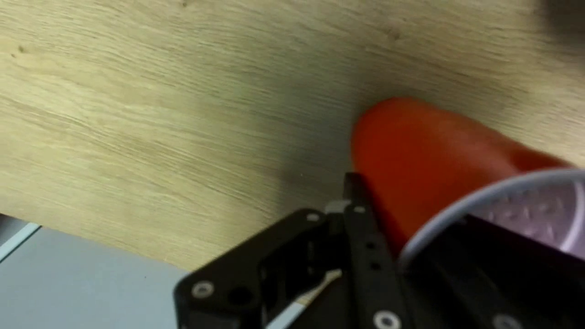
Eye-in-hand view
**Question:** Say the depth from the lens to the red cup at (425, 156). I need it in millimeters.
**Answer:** 131 mm.

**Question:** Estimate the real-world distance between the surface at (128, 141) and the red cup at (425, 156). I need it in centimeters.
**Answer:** 23.0 cm.

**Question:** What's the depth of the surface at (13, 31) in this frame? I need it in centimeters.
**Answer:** 23.3 cm.

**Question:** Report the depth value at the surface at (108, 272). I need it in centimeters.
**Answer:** 66.9 cm.

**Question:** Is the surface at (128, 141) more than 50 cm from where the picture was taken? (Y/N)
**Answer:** N.

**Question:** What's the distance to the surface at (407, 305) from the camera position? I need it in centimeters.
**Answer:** 7.6 cm.

